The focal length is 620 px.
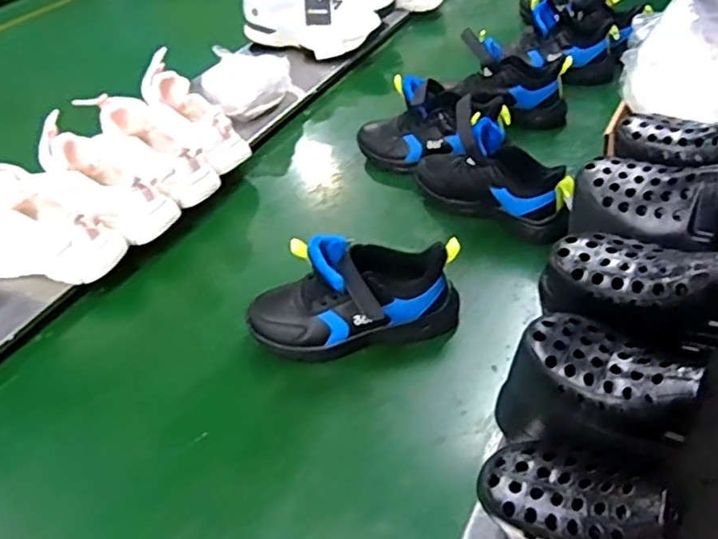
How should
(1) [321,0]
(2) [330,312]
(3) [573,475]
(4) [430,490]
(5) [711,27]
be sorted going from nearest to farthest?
(3) [573,475] < (4) [430,490] < (2) [330,312] < (5) [711,27] < (1) [321,0]

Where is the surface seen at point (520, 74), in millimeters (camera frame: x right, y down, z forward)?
(270, -325, 987)

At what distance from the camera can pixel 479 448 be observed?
0.612 metres

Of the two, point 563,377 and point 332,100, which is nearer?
point 563,377

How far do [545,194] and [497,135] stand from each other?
0.112 metres

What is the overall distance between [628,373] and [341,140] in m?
0.762

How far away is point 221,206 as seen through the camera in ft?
3.195

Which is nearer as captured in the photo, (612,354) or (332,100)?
(612,354)

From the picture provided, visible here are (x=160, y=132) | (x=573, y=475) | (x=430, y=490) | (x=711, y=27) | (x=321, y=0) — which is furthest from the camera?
(x=321, y=0)

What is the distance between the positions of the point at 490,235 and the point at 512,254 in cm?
4.8

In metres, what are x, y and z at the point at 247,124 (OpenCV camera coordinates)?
(-0.178, -0.242, 1.071)

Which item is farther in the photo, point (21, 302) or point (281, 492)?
point (21, 302)

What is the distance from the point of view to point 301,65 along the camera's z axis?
1.234 m

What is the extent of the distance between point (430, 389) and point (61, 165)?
542 millimetres

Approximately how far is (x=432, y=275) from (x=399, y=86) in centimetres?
36.3

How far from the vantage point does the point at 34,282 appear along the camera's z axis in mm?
851

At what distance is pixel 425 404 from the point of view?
65.4 centimetres

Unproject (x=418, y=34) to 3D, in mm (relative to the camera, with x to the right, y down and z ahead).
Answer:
(143, -544, 1411)

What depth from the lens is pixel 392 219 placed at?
0.898 metres

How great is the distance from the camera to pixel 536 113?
3.307ft

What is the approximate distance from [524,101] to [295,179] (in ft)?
1.289

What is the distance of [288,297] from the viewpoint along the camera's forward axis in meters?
0.711

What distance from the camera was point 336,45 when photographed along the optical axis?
47.91 inches
